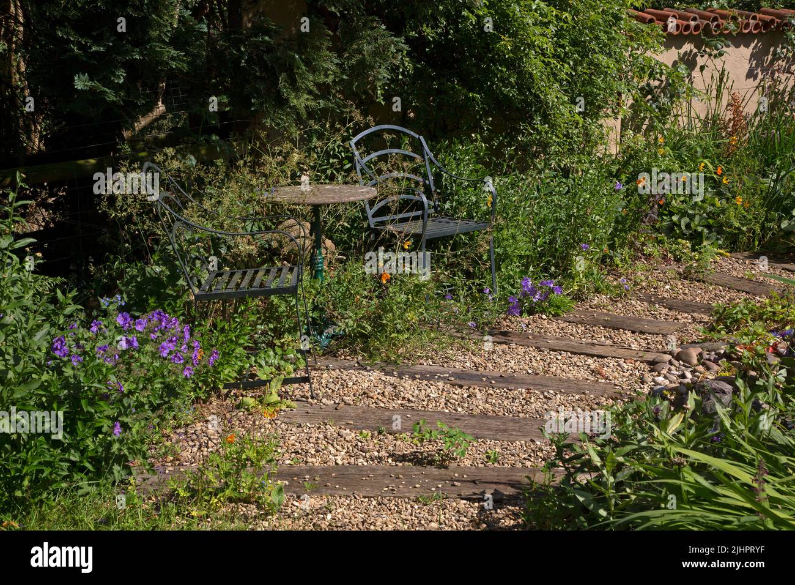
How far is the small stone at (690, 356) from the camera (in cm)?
453.9
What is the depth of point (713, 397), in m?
3.37
